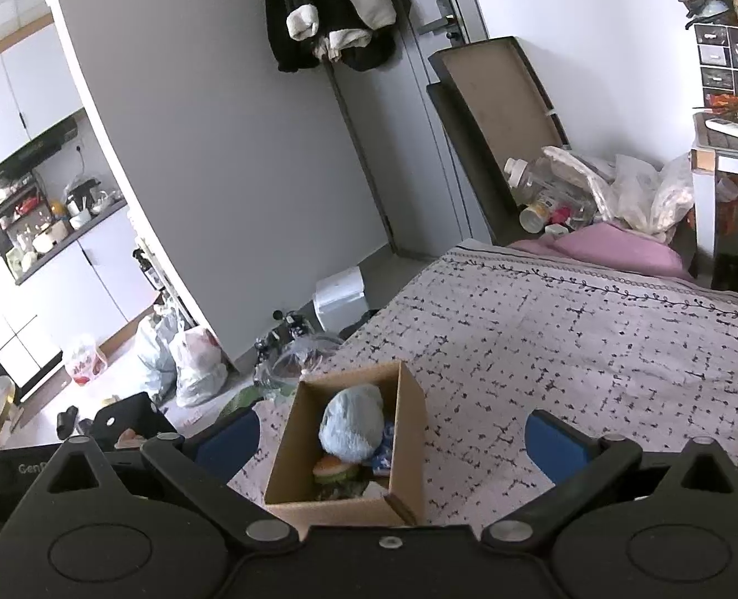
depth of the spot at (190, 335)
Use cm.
143.8 centimeters
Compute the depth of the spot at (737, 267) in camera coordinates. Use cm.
68.4 centimeters
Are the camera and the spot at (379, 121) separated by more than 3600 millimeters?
no
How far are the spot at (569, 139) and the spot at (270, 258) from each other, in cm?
111.5 centimeters
